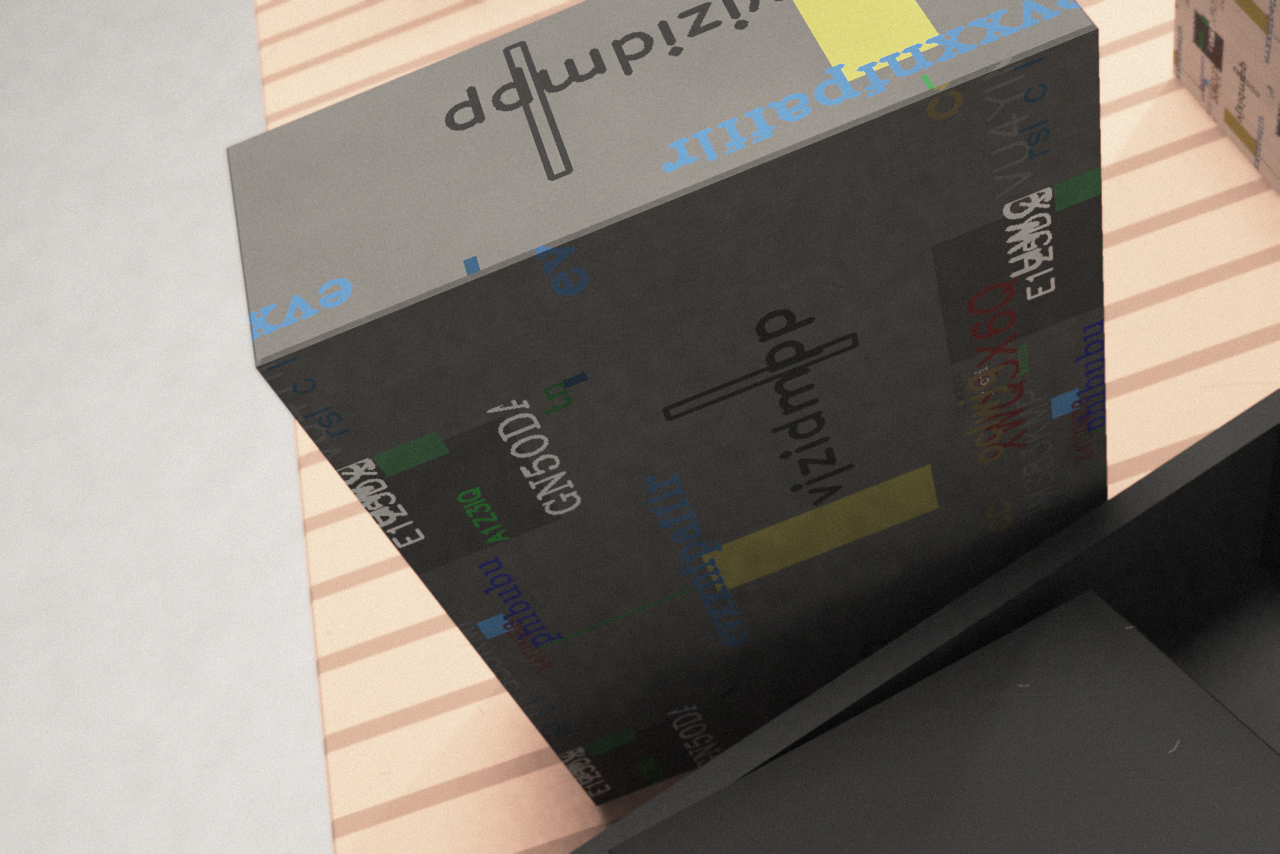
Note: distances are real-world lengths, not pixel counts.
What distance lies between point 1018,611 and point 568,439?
0.134 m

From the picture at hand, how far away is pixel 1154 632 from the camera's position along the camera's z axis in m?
0.420

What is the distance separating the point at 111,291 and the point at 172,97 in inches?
15.53

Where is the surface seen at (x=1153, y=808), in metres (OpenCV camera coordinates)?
(0.107, 0.079, 0.302)

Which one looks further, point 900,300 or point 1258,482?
point 1258,482

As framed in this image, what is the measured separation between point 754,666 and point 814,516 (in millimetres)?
66

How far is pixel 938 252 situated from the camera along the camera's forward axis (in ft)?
0.959

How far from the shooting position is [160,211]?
6.784 ft

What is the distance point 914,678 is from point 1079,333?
9.7cm

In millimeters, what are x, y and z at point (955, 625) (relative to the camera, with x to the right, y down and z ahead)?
(78, 49, 359)

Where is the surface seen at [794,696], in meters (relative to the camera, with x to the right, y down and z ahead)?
(0.045, 0.078, 0.418)

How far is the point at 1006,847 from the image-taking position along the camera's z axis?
306 mm

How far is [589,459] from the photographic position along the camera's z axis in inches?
12.29

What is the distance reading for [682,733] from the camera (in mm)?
417

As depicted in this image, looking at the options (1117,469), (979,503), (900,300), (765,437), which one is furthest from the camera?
(1117,469)

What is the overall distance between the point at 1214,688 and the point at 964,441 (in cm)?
12.5

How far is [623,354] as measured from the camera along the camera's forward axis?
0.290 meters

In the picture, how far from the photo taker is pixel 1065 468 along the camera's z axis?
0.366 meters

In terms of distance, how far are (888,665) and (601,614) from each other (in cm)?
7.2

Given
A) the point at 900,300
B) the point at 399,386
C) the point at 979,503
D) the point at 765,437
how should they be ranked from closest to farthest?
the point at 399,386, the point at 900,300, the point at 765,437, the point at 979,503

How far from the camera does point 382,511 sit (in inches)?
12.08
